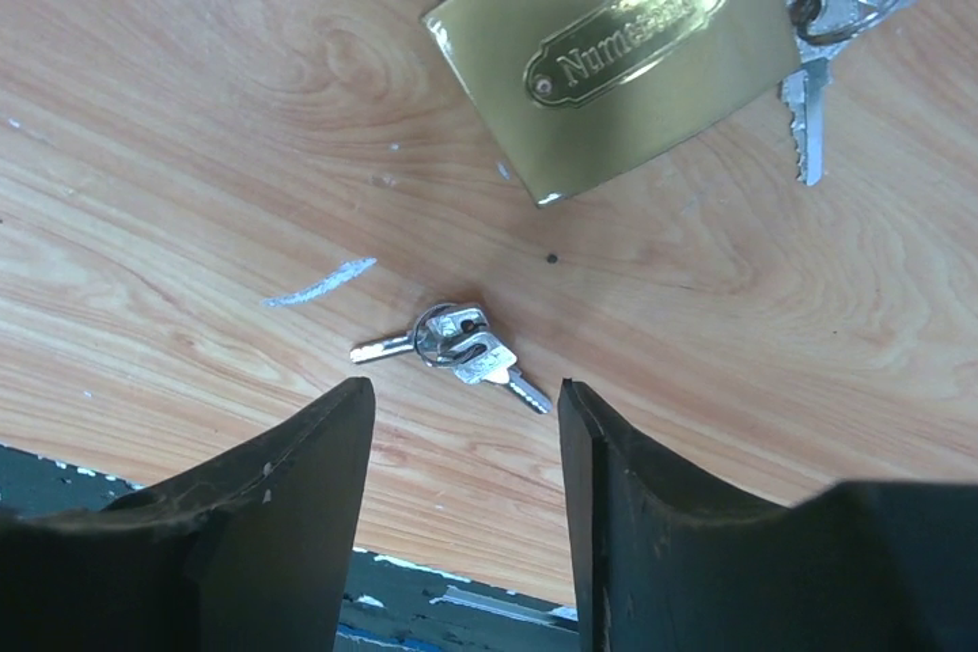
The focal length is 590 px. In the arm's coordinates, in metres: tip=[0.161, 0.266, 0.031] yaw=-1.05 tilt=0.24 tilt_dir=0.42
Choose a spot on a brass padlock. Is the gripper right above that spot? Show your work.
Brass padlock: at (596, 82)
Going straight down, the gripper lands at: (459, 356)
Offset right in the picture ≈ 0.028 m
Offset up in the picture ≈ 0.075 m
Picture right, in the arm's axes = (cos(yaw), sin(yaw)) = (cos(-1.05), sin(-1.05)) = (0.498, -0.867)
Picture up, in the arm's axes = (-sin(yaw), cos(yaw)) = (0.867, 0.498)
Move = offset right × picture right + offset up × picture up = 0.028 × (0.498, -0.867) + 0.075 × (0.867, 0.498) = (0.079, 0.013) m
New position = tip + move = (0.161, 0.266) + (0.079, 0.013) = (0.240, 0.279) m
Length of the move = √(0.079² + 0.013²) = 0.080 m
Lined up (within 0.02 m)? 0.080 ≥ 0.02, so no
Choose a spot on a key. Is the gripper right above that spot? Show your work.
Key: at (837, 33)
Going straight down, the gripper lands at: (459, 356)
Offset right in the picture ≈ 0.076 m
Offset up in the picture ≈ 0.081 m
Picture right, in the arm's axes = (cos(yaw), sin(yaw)) = (cos(-1.05), sin(-1.05)) = (0.498, -0.867)
Picture up, in the arm's axes = (-sin(yaw), cos(yaw)) = (0.867, 0.498)
Move = offset right × picture right + offset up × picture up = 0.076 × (0.498, -0.867) + 0.081 × (0.867, 0.498) = (0.108, -0.026) m
New position = tip + move = (0.161, 0.266) + (0.108, -0.026) = (0.269, 0.240) m
Length of the move = √(0.108² + (-0.026)²) = 0.111 m
Lined up (within 0.02 m)? 0.111 ≥ 0.02, so no
